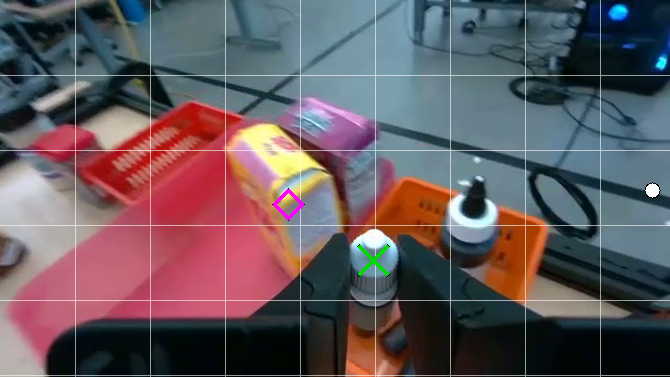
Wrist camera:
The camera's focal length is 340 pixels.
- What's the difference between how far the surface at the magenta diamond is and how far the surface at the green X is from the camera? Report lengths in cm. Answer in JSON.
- {"result_cm": 10.2}
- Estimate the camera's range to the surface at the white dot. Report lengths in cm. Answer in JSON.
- {"result_cm": 133.5}
